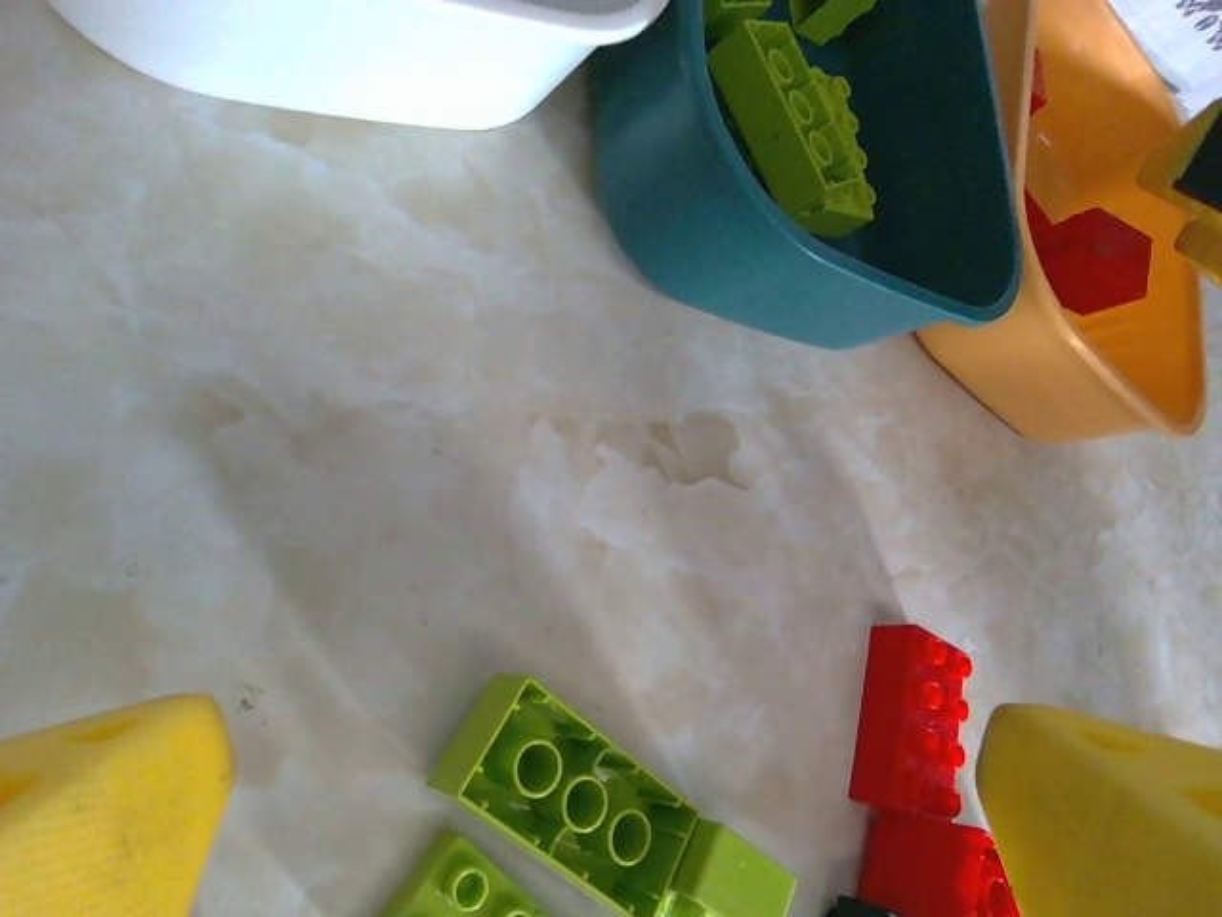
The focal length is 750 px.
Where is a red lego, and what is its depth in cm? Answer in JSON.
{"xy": [909, 755], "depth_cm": 25.2}
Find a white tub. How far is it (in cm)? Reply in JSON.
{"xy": [468, 65], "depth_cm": 18.6}
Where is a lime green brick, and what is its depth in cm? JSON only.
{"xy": [455, 879], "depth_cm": 16.9}
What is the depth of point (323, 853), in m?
0.168
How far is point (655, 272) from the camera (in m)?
0.245
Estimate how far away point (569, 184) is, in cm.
25.1
